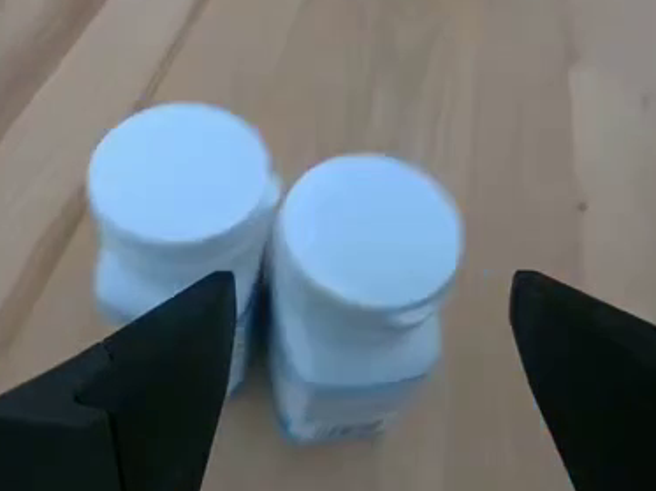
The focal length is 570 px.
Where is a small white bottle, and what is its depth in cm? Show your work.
Location: (183, 185)
Edges: (97, 224), (263, 256)
Size in pixels = √((263 - 97)² + (256 - 224)²) = 169 px
Real size ≈ 3.6 cm
Depth = focal length × real size / size in pixels = 570 × 3.6 / 169 = 12.1 cm
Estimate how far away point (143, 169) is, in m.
0.121
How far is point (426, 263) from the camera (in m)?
0.115
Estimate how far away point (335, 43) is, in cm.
27.8
